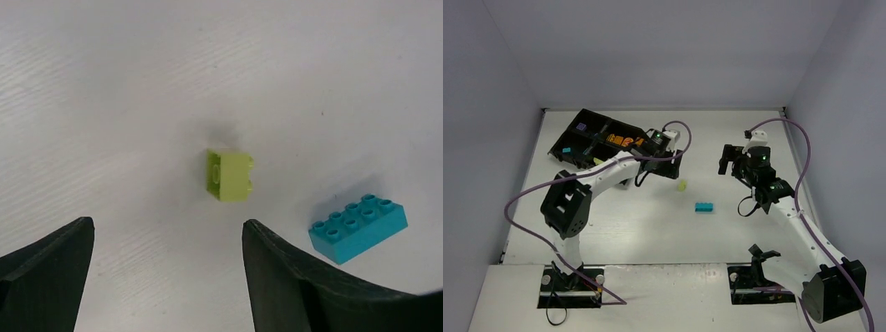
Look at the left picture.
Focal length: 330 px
Does the hand's line of travel pass the small yellow-green plastic lego brick @ (231,175) at a distance of 27 millimeters or less? Answer yes or no. no
Please find the distance between the long teal plastic lego brick @ (359,225) and the gripper's fingertips. I need it in millimeters. Use a full sentence. The long teal plastic lego brick @ (359,225) lies roughly 168 millimeters from the fingertips.
Say the depth of the small yellow-green plastic lego brick @ (231,175). I need it in millimeters. Use a full sentence. The picture puts the small yellow-green plastic lego brick @ (231,175) at a depth of 207 millimeters.
